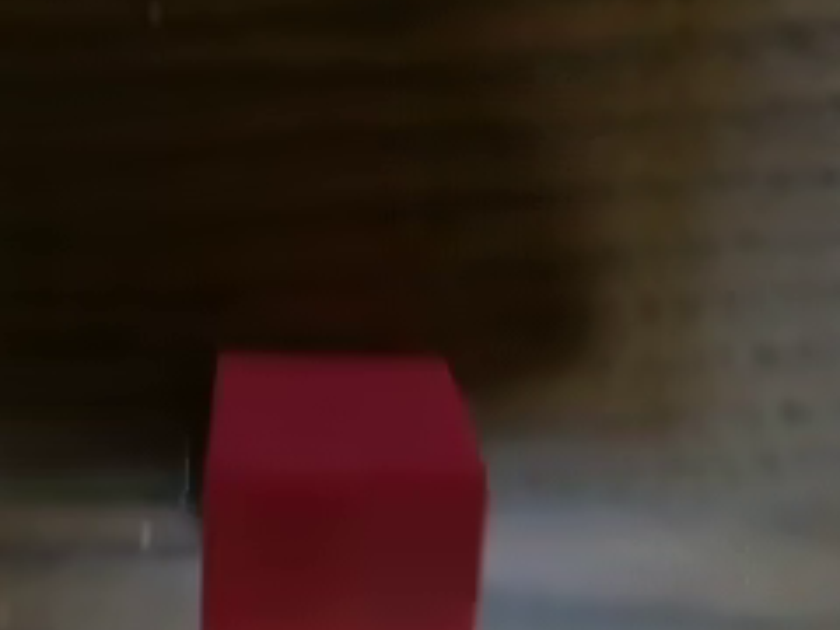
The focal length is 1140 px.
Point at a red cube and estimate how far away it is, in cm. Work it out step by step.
Location: (344, 488)
Edge pixels: (203, 527), (479, 535)
Apparent size = sqrt((479 - 203)^2 + (535 - 527)^2) = 276 px
Actual size ≈ 2.5 cm
Depth = focal length * actual size / apparent size = 1140 * 2.5 / 276 = 10.3 cm
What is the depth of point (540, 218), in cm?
12.6
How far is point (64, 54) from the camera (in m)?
0.118
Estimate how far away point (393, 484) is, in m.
0.101
